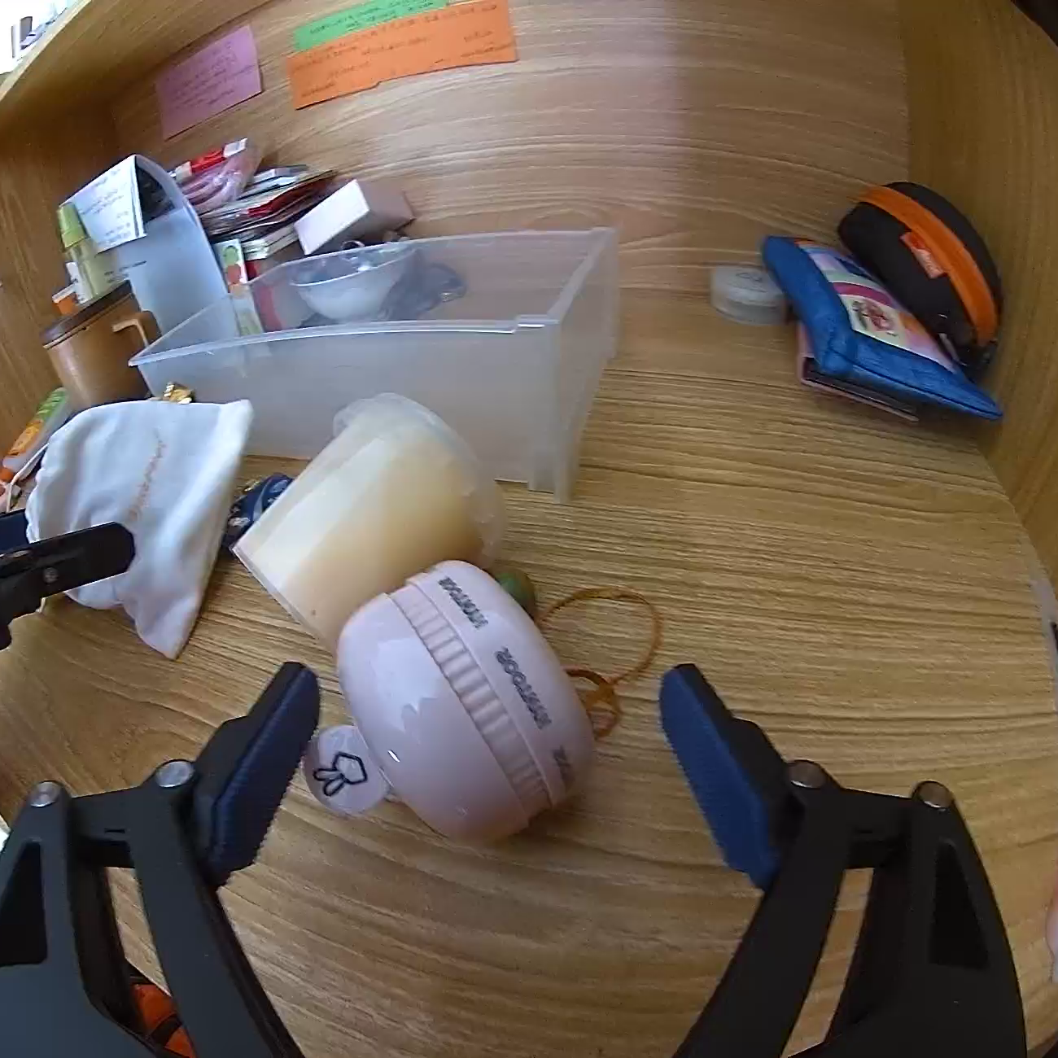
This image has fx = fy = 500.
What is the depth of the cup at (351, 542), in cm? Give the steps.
Physical size ≈ 6.6 cm
Opposite edges: (282, 606), (464, 441)
Apparent size = √((464 - 282)² + (606 - 441)²) = 246 px
Distance = focal length · physical size / apparent size = 500 · 6.6 / 246 = 13.4 cm
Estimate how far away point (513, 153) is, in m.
0.315
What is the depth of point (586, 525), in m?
0.190
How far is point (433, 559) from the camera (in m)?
0.135
